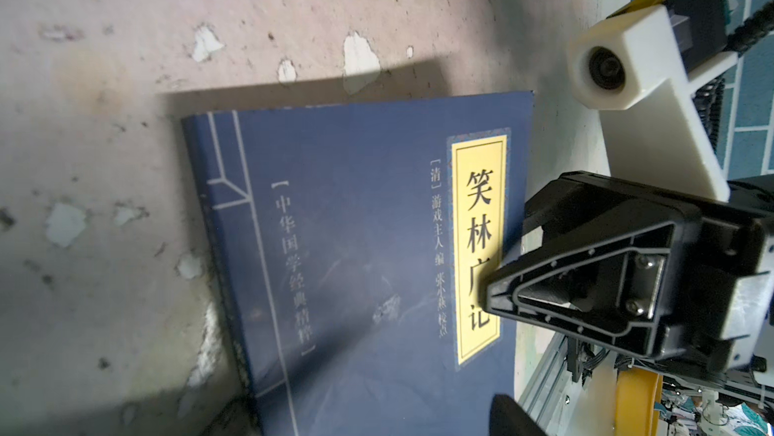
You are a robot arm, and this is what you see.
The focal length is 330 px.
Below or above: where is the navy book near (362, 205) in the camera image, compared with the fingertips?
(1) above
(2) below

(1) above

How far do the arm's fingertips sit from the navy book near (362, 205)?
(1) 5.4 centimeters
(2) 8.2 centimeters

(1) 5.4 centimeters

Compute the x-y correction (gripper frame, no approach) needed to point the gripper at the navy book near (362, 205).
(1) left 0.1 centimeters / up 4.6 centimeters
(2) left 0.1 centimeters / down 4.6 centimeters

(1) left 0.1 centimeters / up 4.6 centimeters

